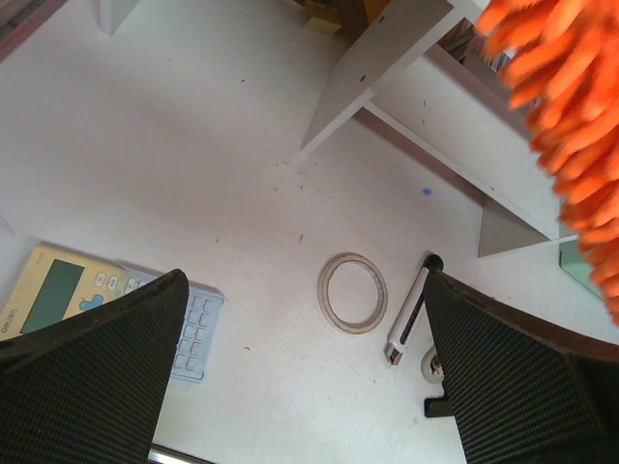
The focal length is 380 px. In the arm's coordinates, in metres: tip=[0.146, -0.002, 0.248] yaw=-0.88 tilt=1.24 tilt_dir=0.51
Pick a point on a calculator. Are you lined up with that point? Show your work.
Calculator: pixel (58, 295)
Going straight down, the gripper lands at: (181, 323)
Error right in the picture ~ -0.101 m
Error up in the picture ~ 0.016 m
Picture right, in the arm's axes = (cos(yaw), sin(yaw)) = (cos(-0.88), sin(-0.88)) = (0.637, -0.771)
Picture up, in the arm's axes = (-sin(yaw), cos(yaw)) = (0.771, 0.637)
Move = error right * picture right + error up * picture up = -0.101 * (0.637, -0.771) + 0.016 * (0.771, 0.637) = (-0.052, 0.088) m
Target = tip + move = (0.146, -0.002) + (-0.052, 0.088) = (0.094, 0.086) m
Length of the move = sqrt((-0.052)**2 + 0.088**2) = 0.102 m
Lined up (within 0.02 m)? 0.102 >= 0.02, so no
